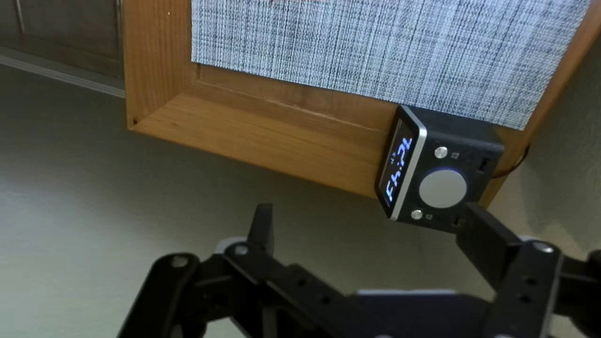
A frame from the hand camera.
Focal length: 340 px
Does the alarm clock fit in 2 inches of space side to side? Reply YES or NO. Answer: NO
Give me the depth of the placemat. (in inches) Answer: 12
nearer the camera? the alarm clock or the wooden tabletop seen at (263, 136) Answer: alarm clock
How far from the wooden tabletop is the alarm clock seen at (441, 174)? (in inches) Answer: 7
